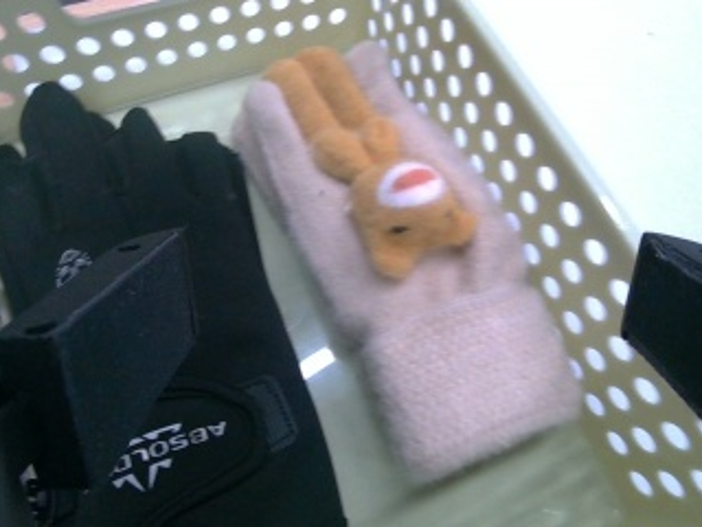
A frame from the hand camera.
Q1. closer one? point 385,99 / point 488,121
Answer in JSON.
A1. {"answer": "point 488,121"}

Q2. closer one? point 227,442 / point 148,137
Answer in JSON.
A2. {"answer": "point 227,442"}

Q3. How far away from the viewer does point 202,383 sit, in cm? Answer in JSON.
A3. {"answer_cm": 15.8}

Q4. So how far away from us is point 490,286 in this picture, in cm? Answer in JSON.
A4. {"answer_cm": 17.0}

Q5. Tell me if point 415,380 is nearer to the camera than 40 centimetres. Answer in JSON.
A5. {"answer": true}

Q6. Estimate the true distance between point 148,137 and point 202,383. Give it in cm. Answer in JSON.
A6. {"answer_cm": 11.2}

